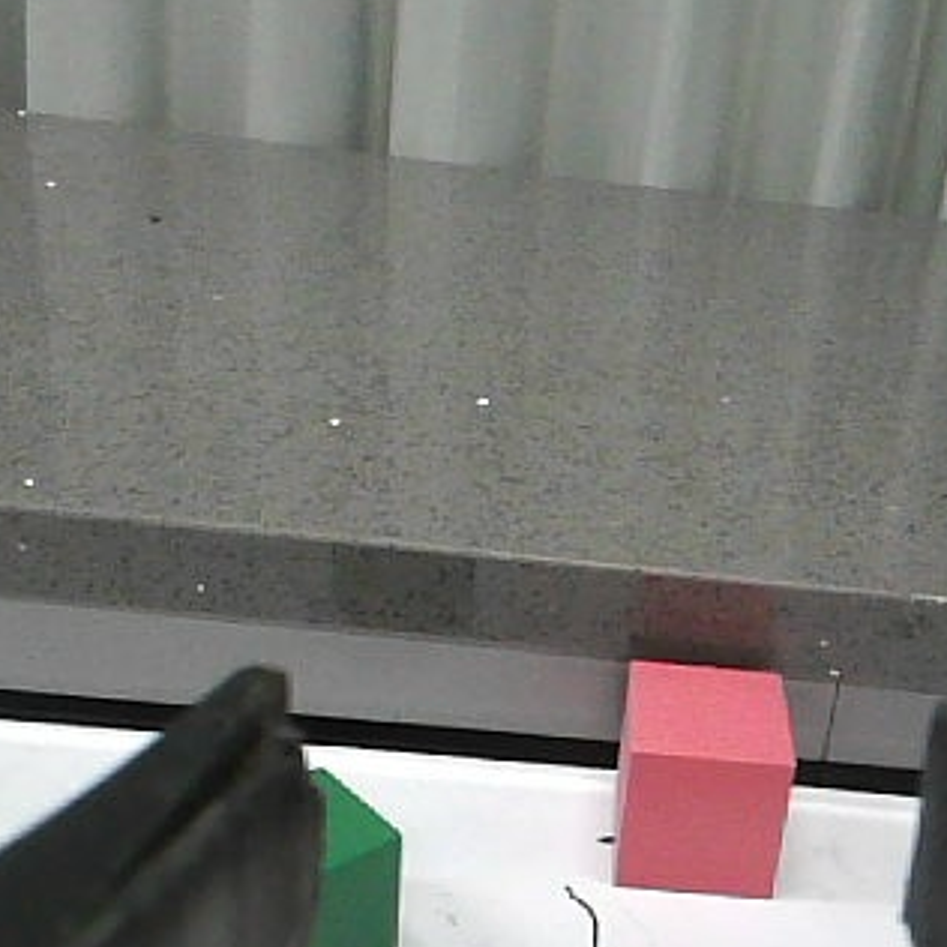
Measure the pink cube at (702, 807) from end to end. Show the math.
True span ≈ 8.1 cm
Opposite edges: (695, 891), (714, 670)
Span in the image = √((714 - 695)² + (891 - 670)²) = 222 px
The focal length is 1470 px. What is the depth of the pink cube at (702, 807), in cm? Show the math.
Depth = focal length · true span / span in the image = 1470 · 8.1 / 222 = 53.6 cm
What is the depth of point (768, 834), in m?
0.532
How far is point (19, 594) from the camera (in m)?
0.578
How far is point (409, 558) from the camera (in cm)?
56.9
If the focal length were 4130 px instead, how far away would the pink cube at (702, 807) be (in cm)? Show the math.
Depth = focal length · true span / span in the image = 4130 · 8.1 / 222 = 150.7 cm
